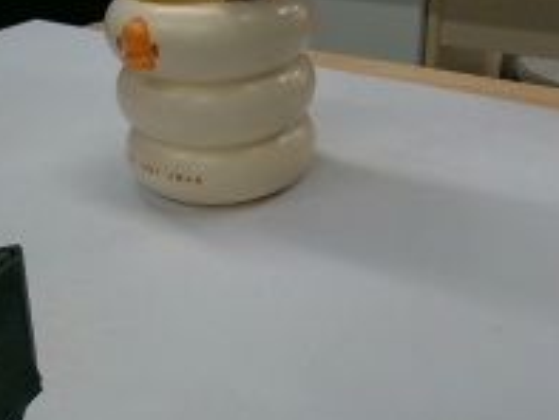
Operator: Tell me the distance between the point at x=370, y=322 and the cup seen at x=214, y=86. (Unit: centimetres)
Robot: 12.8
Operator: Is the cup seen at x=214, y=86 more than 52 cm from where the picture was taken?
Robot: No.
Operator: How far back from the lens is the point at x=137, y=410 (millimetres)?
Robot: 209
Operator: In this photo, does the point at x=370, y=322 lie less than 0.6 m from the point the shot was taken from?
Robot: Yes.
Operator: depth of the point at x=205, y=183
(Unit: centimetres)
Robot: 30.6
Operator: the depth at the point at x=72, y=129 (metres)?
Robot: 0.425
